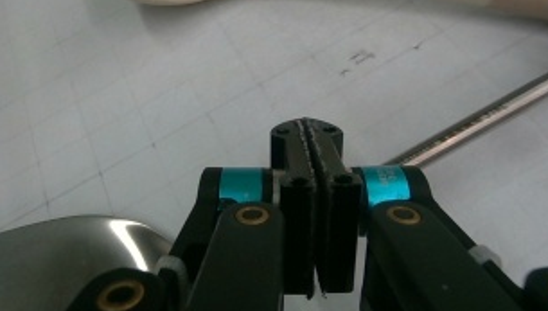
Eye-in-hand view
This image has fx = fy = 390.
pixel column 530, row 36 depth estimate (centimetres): 14
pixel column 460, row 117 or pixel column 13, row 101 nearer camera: pixel column 460, row 117
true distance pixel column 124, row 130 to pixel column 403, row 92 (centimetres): 11
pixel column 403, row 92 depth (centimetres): 14
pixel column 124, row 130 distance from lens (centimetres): 16
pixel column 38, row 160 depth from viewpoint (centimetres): 16
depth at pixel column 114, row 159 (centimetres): 15
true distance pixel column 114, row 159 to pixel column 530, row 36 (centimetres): 16
